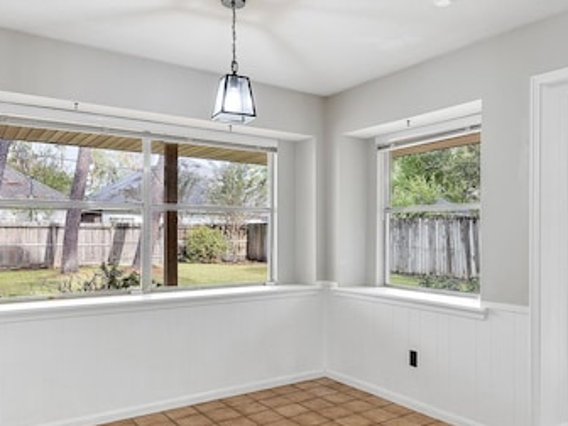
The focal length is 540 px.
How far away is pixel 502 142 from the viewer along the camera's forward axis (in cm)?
334

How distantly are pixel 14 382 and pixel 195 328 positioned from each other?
1.23 m

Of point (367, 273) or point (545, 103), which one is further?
point (367, 273)

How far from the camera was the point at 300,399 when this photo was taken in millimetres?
4142

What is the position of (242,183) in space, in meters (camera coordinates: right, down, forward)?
(-0.36, -0.26, 4.82)

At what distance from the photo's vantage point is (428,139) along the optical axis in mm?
4437

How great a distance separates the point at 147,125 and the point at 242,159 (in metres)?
0.91

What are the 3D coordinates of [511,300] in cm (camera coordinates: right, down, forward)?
(140, 54, 325)

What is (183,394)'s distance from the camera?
4058 mm

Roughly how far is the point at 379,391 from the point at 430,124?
217cm

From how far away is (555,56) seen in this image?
9.93ft

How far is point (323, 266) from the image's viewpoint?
484cm

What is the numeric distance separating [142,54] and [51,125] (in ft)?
2.67

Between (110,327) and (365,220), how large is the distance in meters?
2.37

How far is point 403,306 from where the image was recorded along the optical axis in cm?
403

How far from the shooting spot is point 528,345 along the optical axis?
10.3 feet

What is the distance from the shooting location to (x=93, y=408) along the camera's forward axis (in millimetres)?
3701

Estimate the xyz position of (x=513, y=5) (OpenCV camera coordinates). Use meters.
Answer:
(1.27, -1.14, 2.94)

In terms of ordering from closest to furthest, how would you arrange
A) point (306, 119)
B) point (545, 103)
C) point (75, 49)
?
point (545, 103) < point (75, 49) < point (306, 119)

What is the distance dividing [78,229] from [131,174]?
1.86 feet

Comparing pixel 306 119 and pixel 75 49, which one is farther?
pixel 306 119

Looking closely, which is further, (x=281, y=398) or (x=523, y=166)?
(x=281, y=398)

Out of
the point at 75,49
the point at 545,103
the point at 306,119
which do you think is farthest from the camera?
the point at 306,119
